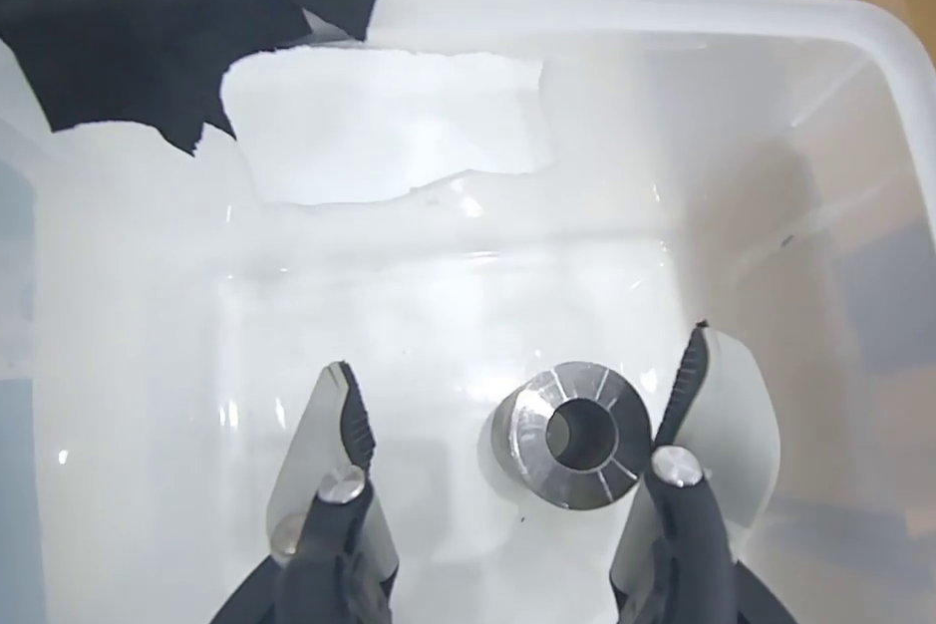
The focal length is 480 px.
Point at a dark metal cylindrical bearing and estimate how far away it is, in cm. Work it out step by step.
Location: (573, 431)
Opposite edges: (526, 485), (629, 382)
Apparent span = √((629 - 526)² + (485 - 382)²) = 146 px
Actual span ≈ 3.7 cm
Depth = focal length · actual span / apparent span = 480 · 3.7 / 146 = 12.2 cm
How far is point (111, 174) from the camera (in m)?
0.106
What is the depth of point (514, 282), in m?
0.178
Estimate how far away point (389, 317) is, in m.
0.169
